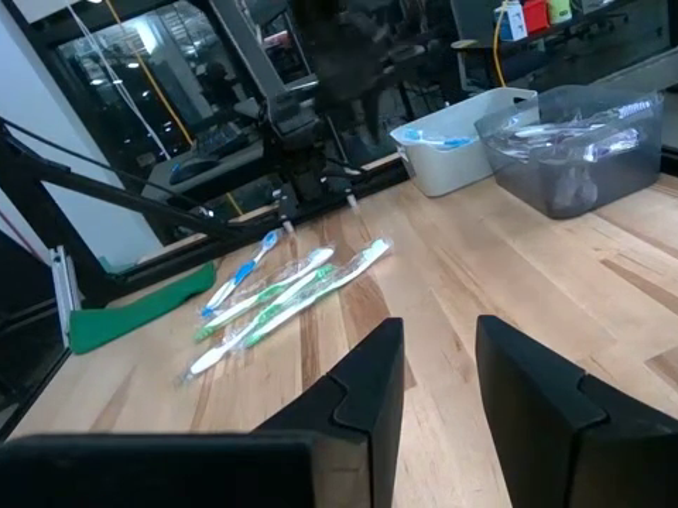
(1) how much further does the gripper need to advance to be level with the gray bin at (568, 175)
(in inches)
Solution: 13.7in
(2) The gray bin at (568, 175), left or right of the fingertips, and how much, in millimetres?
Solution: Right by 148mm
